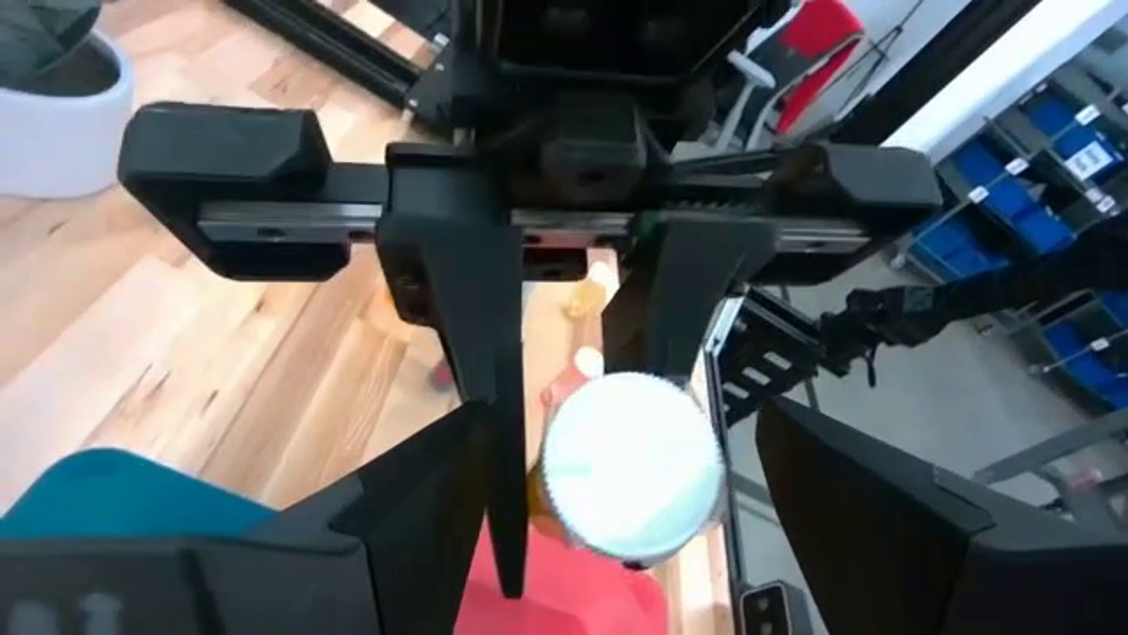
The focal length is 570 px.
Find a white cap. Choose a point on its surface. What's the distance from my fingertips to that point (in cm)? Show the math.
Where the fingertips would meet: at (622, 422), depth ≈ 11.0 cm
White cap: at (631, 466), depth ≈ 8.1 cm
Ahead = object depth − fingertip depth = 8.1 − 11.0 = -2.9 cm
Right of the fingertips ≈ -0.1 cm
Down from the fingertips ≈ 0.1 cm
Straight-line distance = √(ahead² + right² + down²) = √((-2.9)² + (-0.1)² + 0.1²) = 2.9 cm
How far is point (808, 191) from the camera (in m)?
0.141
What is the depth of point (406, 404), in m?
0.408
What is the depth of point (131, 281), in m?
0.348
